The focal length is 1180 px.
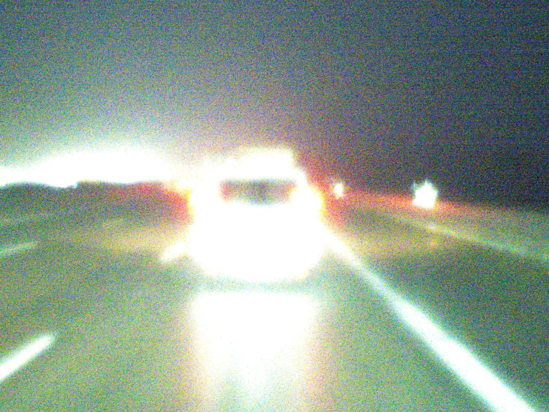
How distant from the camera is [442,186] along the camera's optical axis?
126 ft

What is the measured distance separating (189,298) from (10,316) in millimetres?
2808

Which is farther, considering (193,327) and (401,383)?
(193,327)

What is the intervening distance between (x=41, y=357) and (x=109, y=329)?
1.85 m

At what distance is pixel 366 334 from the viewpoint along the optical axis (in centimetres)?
1250

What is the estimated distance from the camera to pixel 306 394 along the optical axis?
875 centimetres

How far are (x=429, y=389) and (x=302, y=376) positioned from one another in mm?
1081

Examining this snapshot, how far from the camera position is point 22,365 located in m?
9.96

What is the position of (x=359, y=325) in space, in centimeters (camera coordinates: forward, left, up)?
(1316, -95, -132)

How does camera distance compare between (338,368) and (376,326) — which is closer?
(338,368)

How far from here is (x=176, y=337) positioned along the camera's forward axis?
1184 centimetres

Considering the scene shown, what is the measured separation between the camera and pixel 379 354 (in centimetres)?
1083

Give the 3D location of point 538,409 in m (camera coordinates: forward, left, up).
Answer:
(8.02, -1.80, -1.37)

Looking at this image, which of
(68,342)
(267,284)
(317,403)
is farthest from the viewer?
(267,284)

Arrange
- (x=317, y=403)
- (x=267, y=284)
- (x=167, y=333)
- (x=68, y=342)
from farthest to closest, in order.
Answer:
1. (x=267, y=284)
2. (x=167, y=333)
3. (x=68, y=342)
4. (x=317, y=403)

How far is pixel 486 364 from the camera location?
407 inches

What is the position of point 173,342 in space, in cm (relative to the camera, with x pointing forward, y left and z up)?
(1160, 99, -133)

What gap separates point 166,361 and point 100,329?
7.21 feet

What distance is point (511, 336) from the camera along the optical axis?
12.6 metres

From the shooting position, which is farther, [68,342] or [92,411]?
[68,342]

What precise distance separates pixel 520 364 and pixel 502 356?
21.8 inches

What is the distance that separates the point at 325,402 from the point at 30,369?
2.83m

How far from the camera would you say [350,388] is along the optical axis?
904 centimetres
